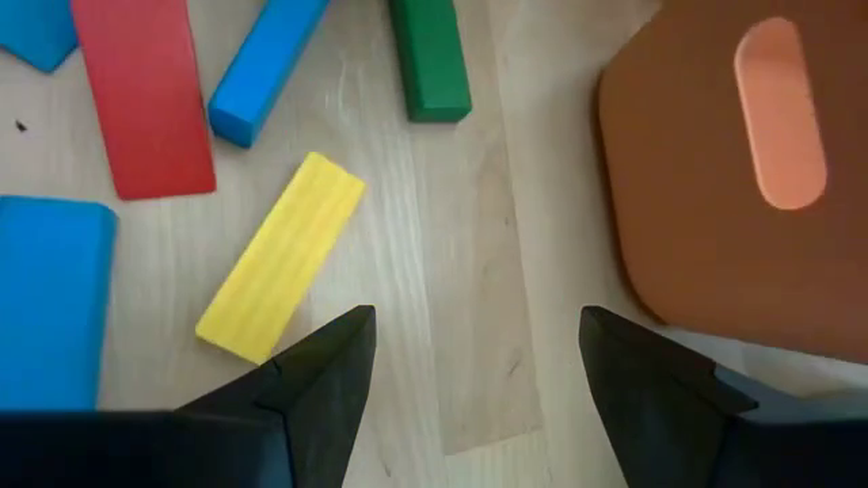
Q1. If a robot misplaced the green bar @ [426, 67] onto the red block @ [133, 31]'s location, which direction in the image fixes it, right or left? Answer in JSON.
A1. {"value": "right"}

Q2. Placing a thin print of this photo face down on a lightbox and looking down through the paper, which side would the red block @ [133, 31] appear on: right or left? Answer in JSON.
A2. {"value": "right"}

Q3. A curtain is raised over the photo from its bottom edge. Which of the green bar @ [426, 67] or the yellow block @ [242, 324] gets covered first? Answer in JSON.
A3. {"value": "the yellow block"}

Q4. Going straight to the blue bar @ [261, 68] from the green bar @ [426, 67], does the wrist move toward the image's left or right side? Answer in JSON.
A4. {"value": "left"}

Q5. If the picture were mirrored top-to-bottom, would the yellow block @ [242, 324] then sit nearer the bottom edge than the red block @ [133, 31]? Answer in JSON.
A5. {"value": "no"}

